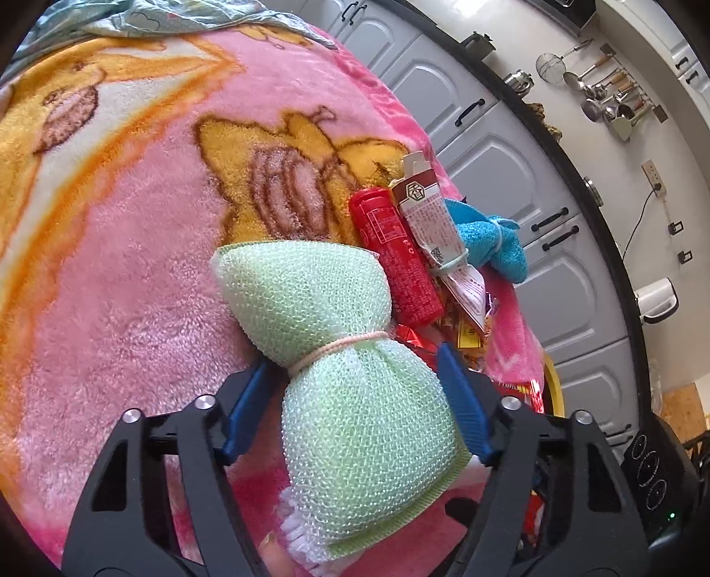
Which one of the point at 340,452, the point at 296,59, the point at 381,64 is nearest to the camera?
the point at 340,452

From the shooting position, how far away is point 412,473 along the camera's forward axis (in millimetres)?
70

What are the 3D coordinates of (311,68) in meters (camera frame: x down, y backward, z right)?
(-0.268, -0.262, -0.055)

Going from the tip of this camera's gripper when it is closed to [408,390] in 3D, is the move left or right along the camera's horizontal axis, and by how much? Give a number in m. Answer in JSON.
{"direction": "right", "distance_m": 0.019}

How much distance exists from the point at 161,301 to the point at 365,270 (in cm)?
9.3

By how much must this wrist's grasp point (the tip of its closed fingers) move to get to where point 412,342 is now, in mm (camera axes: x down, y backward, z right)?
(-1, -16, 32)

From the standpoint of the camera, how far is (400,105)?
0.337m

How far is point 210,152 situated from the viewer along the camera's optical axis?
13.7 cm

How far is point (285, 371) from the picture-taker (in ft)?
0.341

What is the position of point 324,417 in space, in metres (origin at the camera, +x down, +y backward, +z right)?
(0.040, -0.072, -0.009)

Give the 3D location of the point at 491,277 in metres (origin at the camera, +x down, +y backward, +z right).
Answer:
(-0.005, -0.265, 0.145)

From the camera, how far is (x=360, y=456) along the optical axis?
67mm

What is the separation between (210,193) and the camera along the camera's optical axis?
0.419 ft

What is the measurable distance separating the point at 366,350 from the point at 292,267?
0.041 m

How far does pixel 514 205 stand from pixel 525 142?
0.191 m

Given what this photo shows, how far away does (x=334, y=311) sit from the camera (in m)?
0.099

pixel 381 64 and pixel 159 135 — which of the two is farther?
pixel 381 64

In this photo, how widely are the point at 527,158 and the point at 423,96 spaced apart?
40.3cm

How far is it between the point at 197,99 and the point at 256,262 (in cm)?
16.2

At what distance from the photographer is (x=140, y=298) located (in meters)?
0.089

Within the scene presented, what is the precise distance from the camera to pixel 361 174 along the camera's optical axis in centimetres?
19.9

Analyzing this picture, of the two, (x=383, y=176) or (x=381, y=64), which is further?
(x=381, y=64)

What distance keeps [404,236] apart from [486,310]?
8.3 centimetres

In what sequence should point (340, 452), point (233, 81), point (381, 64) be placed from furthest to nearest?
point (381, 64) → point (233, 81) → point (340, 452)

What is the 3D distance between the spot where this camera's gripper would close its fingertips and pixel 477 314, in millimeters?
88

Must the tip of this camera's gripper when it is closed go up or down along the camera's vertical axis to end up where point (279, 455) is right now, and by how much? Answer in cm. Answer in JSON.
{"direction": "down", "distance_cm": 3.9}

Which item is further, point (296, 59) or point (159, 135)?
point (296, 59)
